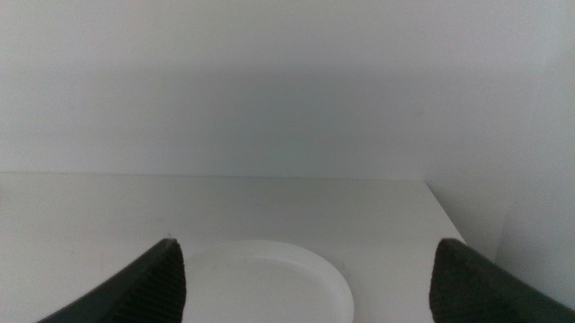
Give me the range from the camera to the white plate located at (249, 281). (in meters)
0.424 m
